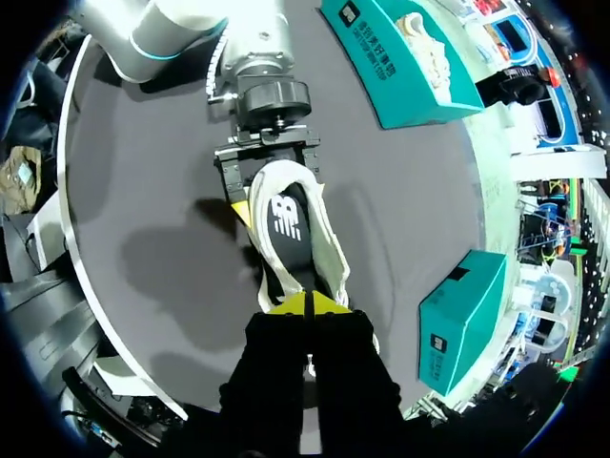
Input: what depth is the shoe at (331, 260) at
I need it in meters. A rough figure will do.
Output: 0.23m.
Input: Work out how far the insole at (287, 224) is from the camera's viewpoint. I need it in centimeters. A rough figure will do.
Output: 25cm.
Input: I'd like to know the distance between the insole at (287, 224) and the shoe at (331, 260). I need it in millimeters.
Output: 70mm.
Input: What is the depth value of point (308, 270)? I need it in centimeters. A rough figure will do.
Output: 26cm.
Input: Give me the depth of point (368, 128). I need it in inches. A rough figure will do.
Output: 13in.
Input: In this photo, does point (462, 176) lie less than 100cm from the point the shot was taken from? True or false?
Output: True.
